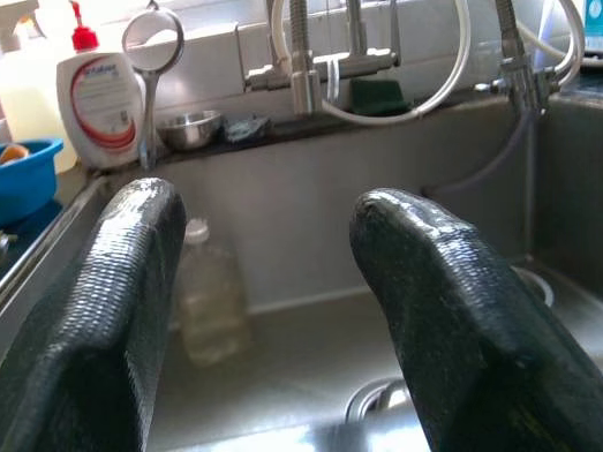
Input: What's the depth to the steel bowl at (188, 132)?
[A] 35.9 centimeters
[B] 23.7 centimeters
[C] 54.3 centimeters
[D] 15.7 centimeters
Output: C
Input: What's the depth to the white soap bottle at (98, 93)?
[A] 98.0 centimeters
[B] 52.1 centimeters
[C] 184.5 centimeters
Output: B
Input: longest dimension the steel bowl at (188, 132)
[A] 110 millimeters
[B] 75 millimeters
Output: B
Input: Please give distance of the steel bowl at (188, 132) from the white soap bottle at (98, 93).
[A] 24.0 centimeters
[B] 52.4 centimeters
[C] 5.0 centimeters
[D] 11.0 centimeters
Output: D
